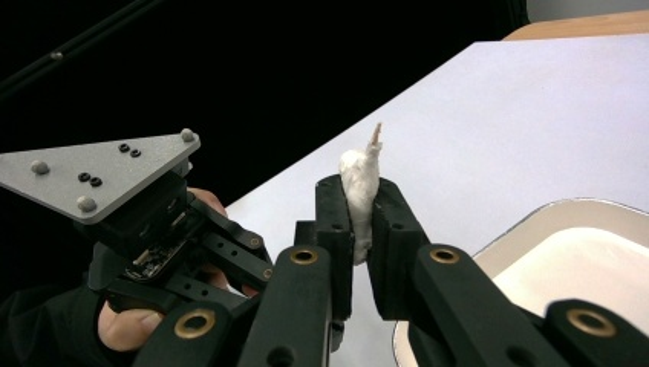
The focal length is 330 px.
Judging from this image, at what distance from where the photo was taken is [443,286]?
0.198 feet

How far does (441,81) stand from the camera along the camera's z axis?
19.08 inches

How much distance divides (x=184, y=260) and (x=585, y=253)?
227 mm

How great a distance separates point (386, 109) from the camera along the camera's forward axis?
50.3 cm

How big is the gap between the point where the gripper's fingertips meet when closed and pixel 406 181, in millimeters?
233

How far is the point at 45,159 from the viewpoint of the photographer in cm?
14.6

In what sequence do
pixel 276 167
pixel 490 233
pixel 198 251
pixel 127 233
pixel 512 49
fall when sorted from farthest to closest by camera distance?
pixel 276 167, pixel 512 49, pixel 490 233, pixel 198 251, pixel 127 233

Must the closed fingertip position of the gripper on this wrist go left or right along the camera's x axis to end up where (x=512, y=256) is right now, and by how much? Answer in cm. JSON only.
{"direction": "right", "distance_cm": 10.6}

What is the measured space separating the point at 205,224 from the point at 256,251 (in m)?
0.034

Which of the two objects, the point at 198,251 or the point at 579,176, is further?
the point at 579,176

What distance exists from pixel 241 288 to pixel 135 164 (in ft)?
0.315

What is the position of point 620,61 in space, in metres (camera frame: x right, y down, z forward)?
(0.282, -0.115, 0.314)

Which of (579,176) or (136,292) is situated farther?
(579,176)

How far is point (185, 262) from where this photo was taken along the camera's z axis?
187 millimetres

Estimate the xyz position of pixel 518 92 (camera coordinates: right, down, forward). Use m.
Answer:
(0.212, -0.099, 0.361)

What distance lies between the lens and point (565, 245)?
19.7cm

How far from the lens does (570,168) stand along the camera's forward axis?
0.797 feet

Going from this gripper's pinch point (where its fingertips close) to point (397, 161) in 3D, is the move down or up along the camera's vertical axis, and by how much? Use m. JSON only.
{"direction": "up", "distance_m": 0.031}

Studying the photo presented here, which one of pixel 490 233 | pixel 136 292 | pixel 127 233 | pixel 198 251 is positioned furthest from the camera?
pixel 490 233

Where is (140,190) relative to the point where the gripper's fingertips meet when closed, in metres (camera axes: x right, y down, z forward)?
(-0.089, -0.003, 0.033)

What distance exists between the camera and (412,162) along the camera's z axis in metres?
0.353

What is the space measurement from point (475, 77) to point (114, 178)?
1.453ft

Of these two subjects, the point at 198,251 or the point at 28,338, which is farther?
the point at 28,338

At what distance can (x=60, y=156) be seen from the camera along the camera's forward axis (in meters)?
0.147

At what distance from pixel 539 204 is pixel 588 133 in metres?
0.085

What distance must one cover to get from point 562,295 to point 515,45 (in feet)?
1.345

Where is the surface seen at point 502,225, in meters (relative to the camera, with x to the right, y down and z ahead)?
(0.126, 0.030, 0.233)
